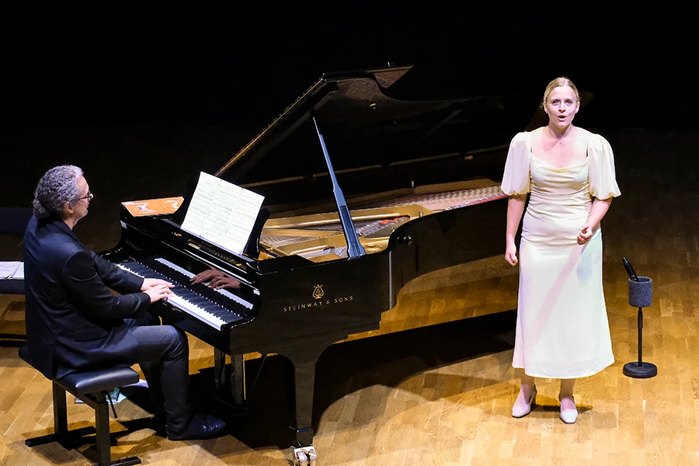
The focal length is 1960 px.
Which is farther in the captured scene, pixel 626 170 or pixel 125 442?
pixel 626 170

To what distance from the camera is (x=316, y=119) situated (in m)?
9.55

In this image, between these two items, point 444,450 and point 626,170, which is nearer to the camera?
point 444,450

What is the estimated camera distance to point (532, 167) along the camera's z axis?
8.81m

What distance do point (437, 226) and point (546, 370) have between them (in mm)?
1035

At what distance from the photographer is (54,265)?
7988mm

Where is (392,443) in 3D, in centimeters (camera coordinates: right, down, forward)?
(20, 97, 901)

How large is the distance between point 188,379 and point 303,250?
95 cm

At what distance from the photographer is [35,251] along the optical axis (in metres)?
8.12

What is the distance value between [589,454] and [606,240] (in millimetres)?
6344

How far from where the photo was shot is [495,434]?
9.14 metres

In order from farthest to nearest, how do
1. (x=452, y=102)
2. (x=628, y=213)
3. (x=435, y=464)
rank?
(x=628, y=213) → (x=452, y=102) → (x=435, y=464)

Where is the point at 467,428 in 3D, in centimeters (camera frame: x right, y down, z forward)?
(56, 93, 927)

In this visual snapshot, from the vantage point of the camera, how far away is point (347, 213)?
29.1 feet

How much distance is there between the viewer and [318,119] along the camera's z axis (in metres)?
9.73

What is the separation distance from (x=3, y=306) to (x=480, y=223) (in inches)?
143

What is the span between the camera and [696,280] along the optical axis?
42.9ft

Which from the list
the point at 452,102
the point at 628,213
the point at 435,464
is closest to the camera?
the point at 435,464

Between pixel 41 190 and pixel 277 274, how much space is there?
1.03m

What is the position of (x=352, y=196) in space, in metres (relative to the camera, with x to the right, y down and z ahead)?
(0.02, -0.21, 11.58)

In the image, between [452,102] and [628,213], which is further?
[628,213]

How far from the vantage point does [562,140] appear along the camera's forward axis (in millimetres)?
8734

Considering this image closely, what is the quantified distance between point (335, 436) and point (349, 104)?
65.2 inches
